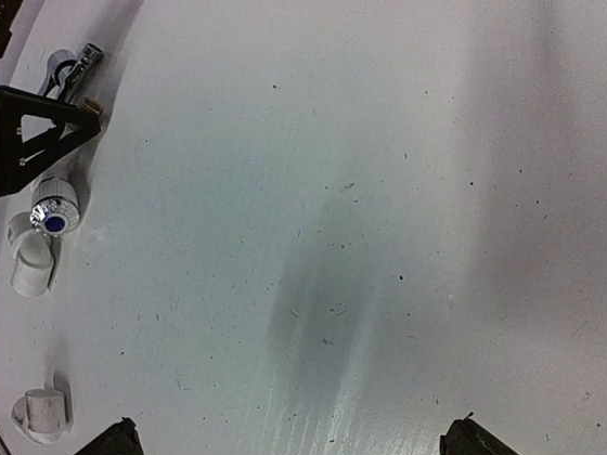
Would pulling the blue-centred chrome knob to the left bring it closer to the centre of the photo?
No
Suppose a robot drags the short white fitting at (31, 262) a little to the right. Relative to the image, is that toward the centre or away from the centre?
Toward the centre
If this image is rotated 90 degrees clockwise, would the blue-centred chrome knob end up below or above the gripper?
Above
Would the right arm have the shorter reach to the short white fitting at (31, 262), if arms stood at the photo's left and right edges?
No
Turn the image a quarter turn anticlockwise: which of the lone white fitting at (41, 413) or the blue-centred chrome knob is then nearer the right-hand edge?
The lone white fitting
